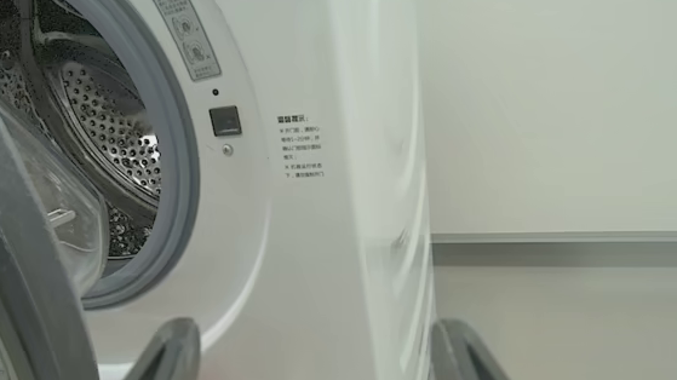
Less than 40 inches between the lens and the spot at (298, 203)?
Yes.
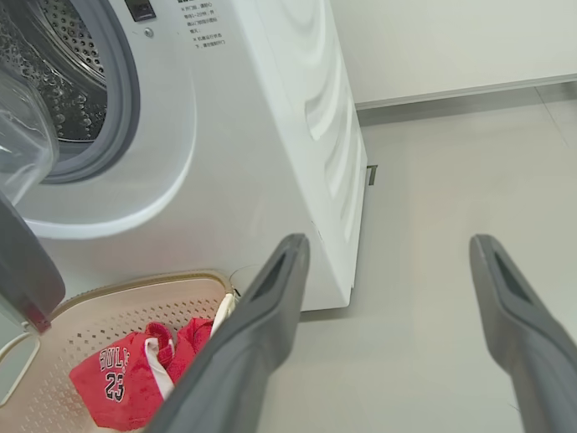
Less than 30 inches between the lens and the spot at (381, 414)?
Yes.
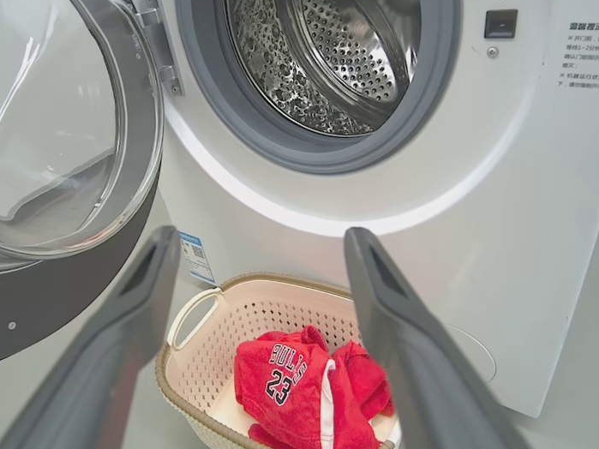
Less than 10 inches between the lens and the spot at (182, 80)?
No.
